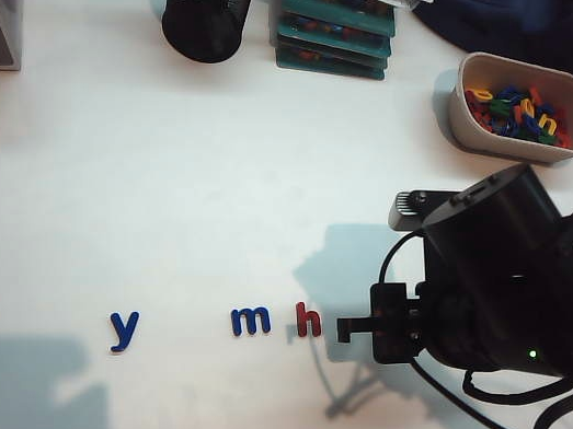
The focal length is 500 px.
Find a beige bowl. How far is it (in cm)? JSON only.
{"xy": [481, 71], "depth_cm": 58.2}
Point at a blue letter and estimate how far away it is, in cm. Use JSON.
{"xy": [124, 332], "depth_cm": 41.1}
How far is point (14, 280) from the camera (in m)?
0.406
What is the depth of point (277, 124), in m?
0.523
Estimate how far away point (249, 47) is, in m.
0.545
